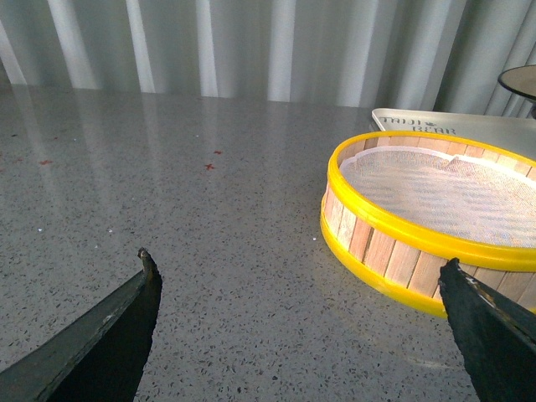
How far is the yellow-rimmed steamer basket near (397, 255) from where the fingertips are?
About 16.1 cm.
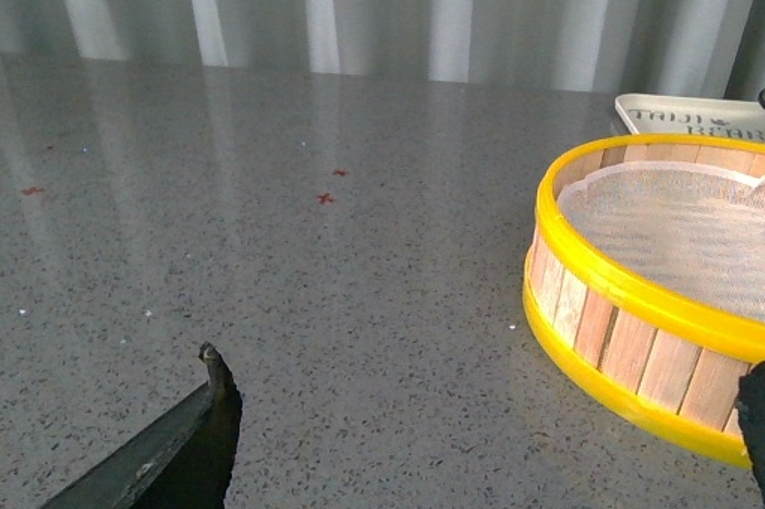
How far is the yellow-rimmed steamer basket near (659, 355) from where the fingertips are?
About 16.1 cm.
